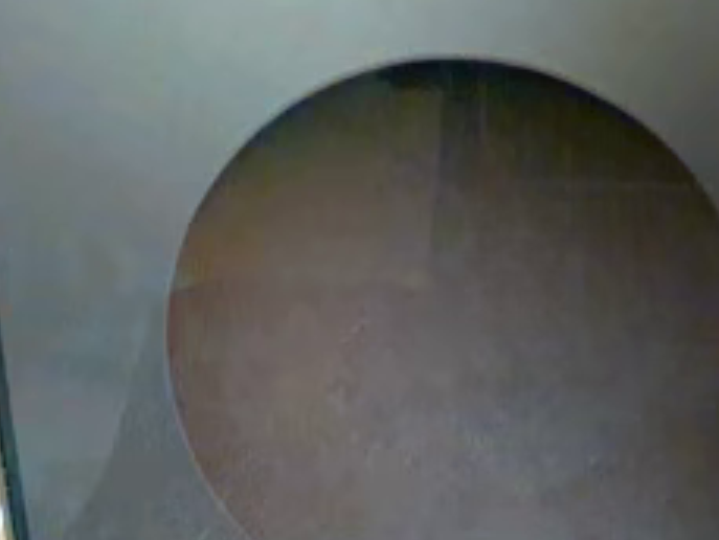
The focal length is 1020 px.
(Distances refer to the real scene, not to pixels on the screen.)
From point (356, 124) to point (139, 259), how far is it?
0.067 feet

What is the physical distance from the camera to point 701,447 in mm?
80

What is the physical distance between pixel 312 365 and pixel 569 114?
28mm

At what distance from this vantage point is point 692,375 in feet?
0.259

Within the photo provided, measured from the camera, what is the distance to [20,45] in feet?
0.266

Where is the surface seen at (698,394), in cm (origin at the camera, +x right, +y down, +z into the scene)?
(2.7, 1.0, 7.9)

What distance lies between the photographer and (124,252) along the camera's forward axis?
8.4 cm

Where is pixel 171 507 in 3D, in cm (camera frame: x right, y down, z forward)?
(-1.6, 2.0, 8.8)

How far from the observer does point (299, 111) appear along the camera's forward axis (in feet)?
0.263

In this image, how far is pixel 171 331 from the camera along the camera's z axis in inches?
3.34

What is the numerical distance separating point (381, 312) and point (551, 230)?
15mm

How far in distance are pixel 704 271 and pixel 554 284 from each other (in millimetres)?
12

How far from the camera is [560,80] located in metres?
0.077

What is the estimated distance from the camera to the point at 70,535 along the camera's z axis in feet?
0.294

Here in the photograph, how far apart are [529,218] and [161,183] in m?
0.029

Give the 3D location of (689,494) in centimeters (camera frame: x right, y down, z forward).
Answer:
(2.7, 1.8, 8.1)

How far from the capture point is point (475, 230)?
80 mm

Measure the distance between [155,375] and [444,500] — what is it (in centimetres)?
2.6
